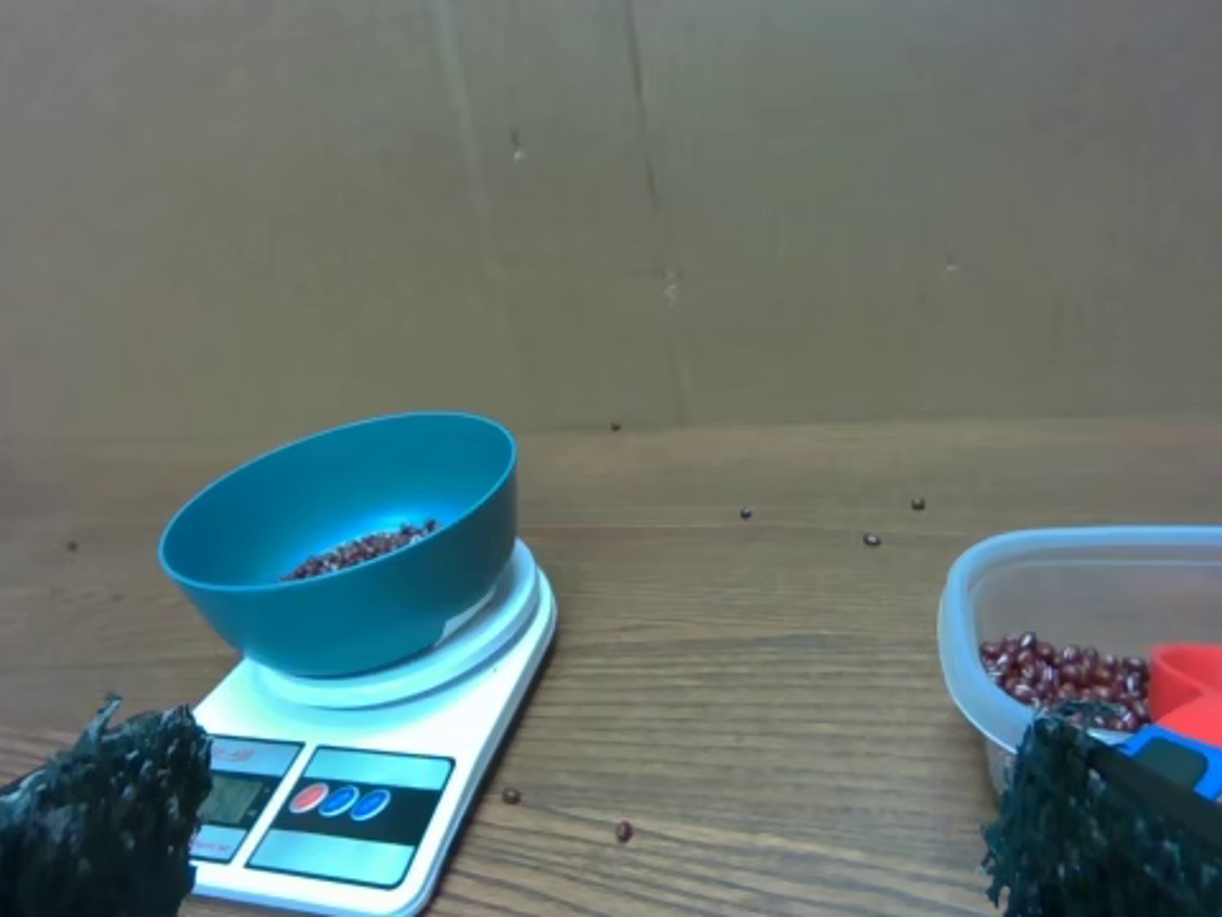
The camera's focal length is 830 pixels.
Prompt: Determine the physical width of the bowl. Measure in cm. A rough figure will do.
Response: 14 centimeters

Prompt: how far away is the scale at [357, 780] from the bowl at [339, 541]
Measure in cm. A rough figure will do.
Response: 16 centimeters

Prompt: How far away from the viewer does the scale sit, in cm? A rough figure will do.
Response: 33 centimeters

